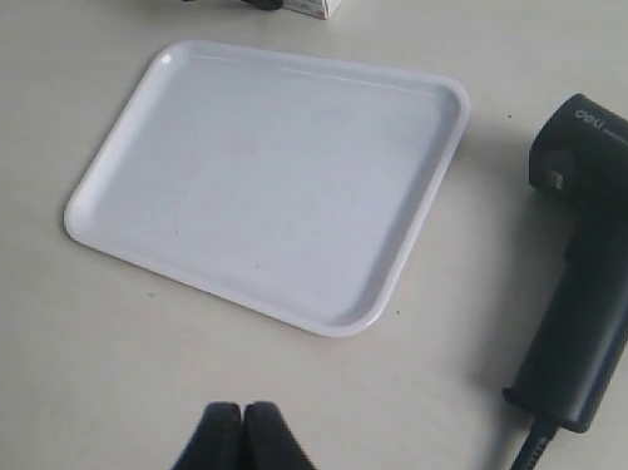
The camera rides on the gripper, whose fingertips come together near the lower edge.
[request] Measure how far the tray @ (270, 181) is from the gripper's fingertips. Report lengths in centimeters.
[reply] Roughly 33.5 cm.
[request] What three-part shift, in the hand's frame, reaches the black barcode scanner @ (587, 149)? Report lengths in centimeters.
[reply] Right: 17.0 cm / up: 2.6 cm / forward: 20.2 cm.
